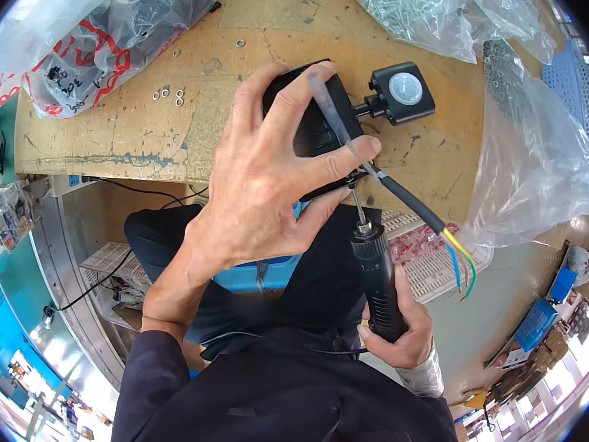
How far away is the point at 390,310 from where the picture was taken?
8.59 inches

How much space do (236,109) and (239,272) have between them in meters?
0.490

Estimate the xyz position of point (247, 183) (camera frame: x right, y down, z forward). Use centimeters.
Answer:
(-3.0, -2.4, 14.0)

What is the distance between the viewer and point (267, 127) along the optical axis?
13.2 centimetres

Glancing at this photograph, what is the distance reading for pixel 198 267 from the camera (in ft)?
0.631

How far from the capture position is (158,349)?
20.1 cm

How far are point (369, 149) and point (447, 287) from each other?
1049 millimetres

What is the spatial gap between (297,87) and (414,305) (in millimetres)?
231

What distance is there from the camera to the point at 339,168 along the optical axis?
0.481 ft

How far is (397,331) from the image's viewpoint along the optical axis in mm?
230

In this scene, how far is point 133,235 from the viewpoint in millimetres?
443

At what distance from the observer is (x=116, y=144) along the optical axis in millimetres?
177

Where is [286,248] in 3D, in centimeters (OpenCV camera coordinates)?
(-0.6, 2.1, 17.4)

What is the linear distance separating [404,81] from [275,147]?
0.100 metres

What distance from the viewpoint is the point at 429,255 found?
41.75 inches

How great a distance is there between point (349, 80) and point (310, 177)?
108mm

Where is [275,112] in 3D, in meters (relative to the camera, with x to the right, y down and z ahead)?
(-0.011, -0.067, 0.129)

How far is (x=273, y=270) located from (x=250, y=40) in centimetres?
48.7
